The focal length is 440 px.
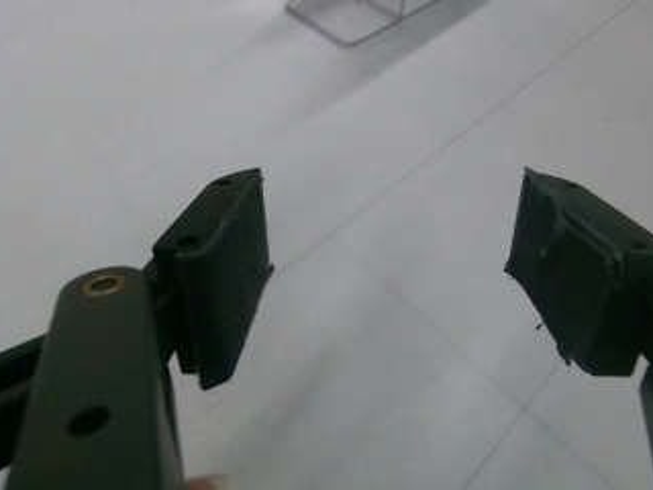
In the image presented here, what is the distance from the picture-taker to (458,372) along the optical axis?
0.145 metres

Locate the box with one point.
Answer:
(358,17)

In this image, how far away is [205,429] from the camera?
138 mm

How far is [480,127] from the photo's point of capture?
0.207 meters

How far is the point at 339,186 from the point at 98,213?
0.098m

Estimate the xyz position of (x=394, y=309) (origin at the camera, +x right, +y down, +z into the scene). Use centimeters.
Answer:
(2.5, 2.3, 15.9)

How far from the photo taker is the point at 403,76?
22.8cm

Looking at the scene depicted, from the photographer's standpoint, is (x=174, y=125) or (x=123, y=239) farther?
(x=174, y=125)

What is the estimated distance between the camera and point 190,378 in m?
0.147

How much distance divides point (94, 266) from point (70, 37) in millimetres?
154

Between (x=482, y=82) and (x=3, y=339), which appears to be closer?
(x=3, y=339)

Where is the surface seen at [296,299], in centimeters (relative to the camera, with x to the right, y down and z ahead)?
(-1.0, 2.0, 16.2)

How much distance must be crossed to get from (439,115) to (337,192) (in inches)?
2.71

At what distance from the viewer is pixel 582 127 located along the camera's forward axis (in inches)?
8.10

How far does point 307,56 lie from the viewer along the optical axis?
0.239 meters

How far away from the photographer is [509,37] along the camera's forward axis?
24.6 centimetres

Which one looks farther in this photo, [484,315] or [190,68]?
[190,68]

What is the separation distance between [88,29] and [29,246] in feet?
0.474
